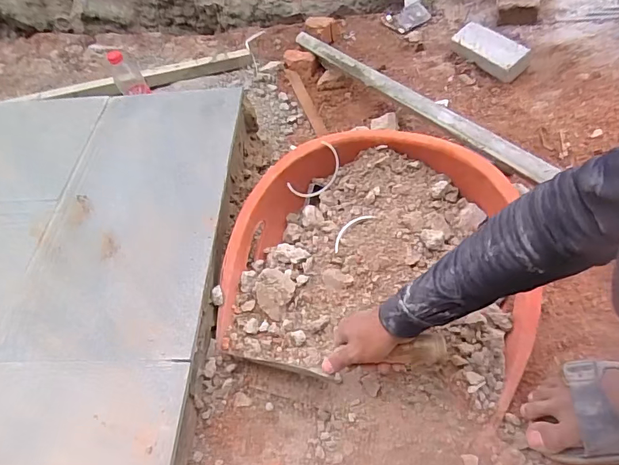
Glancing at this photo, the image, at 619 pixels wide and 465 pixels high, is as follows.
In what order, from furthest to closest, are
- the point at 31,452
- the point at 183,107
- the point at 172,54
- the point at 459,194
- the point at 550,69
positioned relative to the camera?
the point at 172,54 → the point at 550,69 → the point at 183,107 → the point at 459,194 → the point at 31,452

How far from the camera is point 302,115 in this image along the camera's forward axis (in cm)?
113.8

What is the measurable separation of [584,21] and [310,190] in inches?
36.69

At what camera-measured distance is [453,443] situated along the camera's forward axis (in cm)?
53.3

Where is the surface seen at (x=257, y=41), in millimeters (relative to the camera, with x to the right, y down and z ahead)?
(-164, -602, 1364)

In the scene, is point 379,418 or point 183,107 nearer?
point 379,418

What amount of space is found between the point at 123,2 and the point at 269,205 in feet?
6.329

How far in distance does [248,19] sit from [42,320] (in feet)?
6.200

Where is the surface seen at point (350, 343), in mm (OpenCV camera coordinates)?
(48, 131, 510)

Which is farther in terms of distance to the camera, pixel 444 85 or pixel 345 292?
pixel 444 85

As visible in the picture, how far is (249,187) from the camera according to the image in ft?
2.969

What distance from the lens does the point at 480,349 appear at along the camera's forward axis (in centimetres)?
55.5

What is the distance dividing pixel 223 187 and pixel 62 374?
371mm

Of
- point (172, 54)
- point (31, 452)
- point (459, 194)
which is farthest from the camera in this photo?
point (172, 54)

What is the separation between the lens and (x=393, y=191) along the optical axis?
0.662 m

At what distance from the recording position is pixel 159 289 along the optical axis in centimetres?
64.8

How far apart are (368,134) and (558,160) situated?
18.11 inches

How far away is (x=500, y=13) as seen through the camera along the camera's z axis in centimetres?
115.2

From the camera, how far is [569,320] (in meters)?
0.611

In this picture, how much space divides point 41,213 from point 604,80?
3.883 feet

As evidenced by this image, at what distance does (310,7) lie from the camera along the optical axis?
2.071 metres

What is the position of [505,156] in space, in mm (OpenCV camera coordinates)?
(353, -136, 778)

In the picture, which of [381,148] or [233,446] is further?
[381,148]
